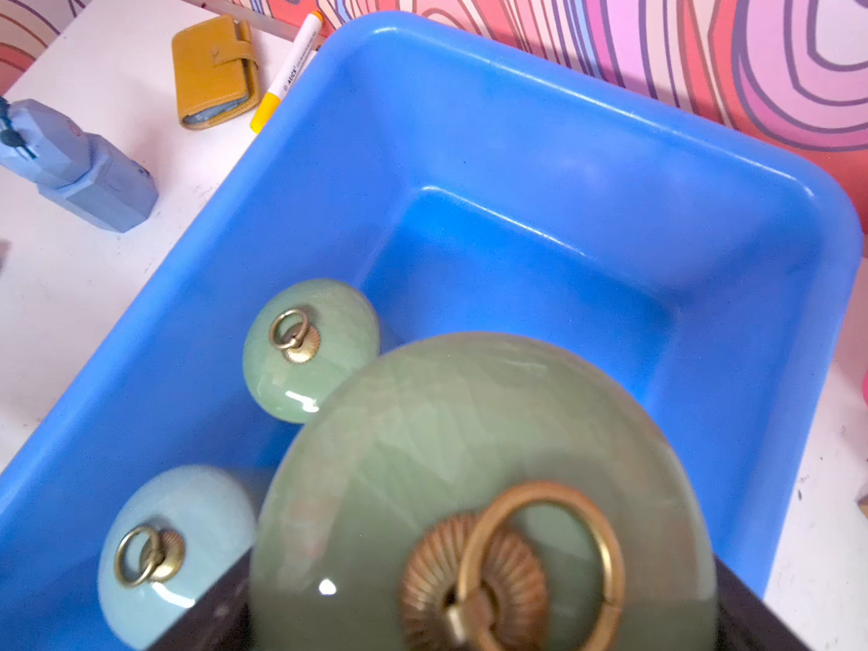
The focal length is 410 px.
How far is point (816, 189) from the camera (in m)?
0.202
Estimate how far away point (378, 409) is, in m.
0.069
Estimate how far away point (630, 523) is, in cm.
6.3
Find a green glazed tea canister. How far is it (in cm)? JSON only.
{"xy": [483, 541], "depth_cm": 5.7}
